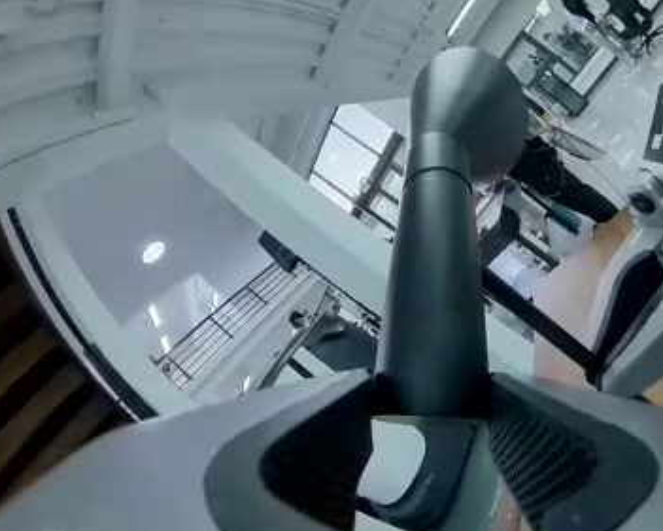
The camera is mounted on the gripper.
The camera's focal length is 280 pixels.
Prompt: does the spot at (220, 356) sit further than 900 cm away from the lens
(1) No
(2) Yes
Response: (1) No

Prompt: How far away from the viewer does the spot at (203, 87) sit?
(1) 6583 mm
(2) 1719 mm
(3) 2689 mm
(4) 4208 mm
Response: (2) 1719 mm

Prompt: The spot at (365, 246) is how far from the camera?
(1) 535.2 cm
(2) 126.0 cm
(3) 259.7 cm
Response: (2) 126.0 cm

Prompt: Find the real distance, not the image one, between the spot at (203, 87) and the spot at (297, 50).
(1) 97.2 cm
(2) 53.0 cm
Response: (1) 97.2 cm

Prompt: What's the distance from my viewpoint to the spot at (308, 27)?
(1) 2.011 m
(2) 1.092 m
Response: (1) 2.011 m

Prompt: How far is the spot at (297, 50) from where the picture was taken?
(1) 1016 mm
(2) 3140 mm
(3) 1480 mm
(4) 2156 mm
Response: (4) 2156 mm

